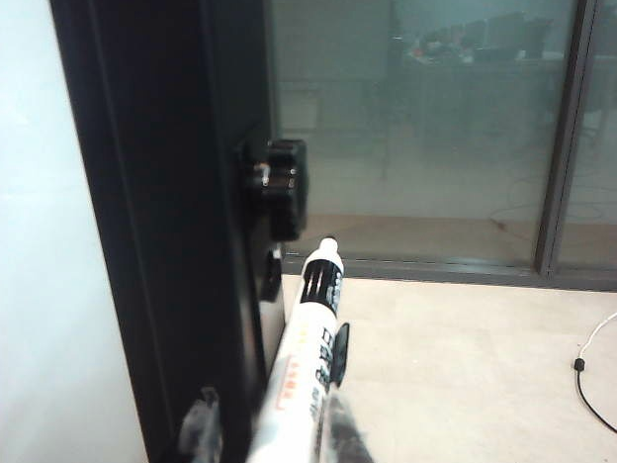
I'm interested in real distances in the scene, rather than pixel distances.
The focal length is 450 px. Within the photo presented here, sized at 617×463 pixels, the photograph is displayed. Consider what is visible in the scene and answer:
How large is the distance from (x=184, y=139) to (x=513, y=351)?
5.158 ft

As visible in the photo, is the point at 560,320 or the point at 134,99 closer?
the point at 134,99

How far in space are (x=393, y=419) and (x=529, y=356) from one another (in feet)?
1.776

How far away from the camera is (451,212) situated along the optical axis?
1.752m

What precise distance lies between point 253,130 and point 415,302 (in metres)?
1.690

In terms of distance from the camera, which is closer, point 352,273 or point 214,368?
point 214,368

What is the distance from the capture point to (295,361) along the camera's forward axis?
10.4cm

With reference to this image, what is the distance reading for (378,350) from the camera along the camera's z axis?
1.434 m

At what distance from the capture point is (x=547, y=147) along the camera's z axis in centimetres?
163.0

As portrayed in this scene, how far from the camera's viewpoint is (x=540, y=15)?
1473mm

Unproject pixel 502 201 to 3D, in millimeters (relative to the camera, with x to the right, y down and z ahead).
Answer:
(744, -116, 1719)

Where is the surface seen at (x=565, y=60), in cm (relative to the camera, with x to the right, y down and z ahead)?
(86.9, -57.8, 151.8)

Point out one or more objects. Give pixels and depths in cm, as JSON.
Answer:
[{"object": "pen", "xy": [307, 371], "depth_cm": 10.2}, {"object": "black knob", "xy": [280, 188], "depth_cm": 8.3}]

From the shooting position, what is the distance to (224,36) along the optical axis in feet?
0.239

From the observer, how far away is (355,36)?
154.2 cm

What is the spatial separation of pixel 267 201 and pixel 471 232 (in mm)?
1812

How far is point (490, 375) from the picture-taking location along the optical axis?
1331 mm
